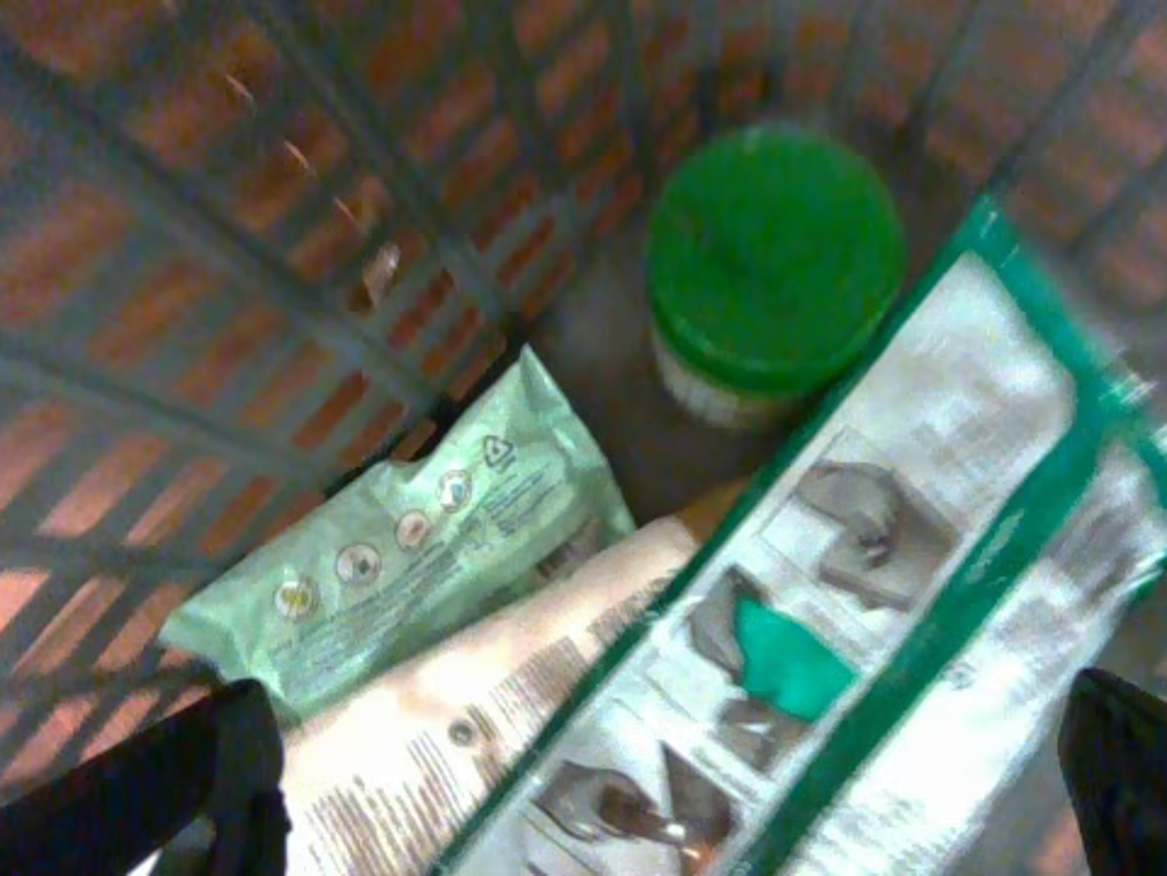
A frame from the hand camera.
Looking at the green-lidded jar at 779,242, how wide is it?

approximately 2.6 inches

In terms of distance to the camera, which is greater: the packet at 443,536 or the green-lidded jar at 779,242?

the packet

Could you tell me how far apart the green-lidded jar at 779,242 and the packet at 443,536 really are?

approximately 5.2 inches

